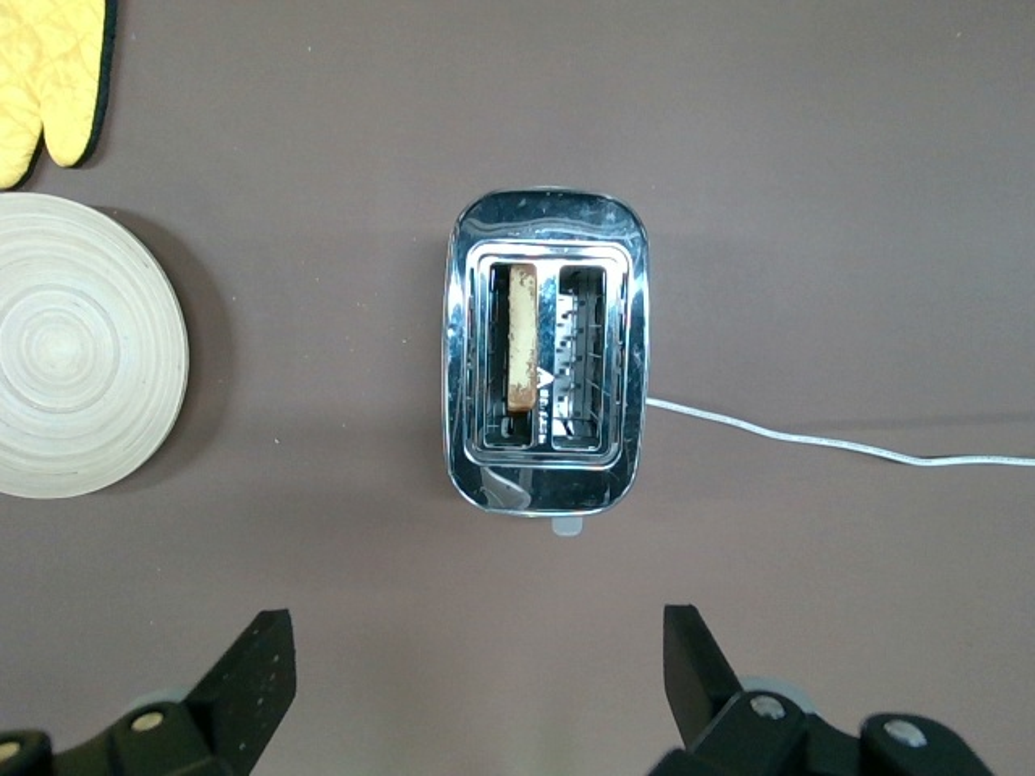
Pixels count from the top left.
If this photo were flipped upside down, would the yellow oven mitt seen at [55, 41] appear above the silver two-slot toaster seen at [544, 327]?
no
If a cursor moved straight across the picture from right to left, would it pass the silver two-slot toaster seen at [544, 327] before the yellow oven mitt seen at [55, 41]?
yes
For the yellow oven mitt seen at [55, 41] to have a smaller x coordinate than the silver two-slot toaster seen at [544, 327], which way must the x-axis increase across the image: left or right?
right
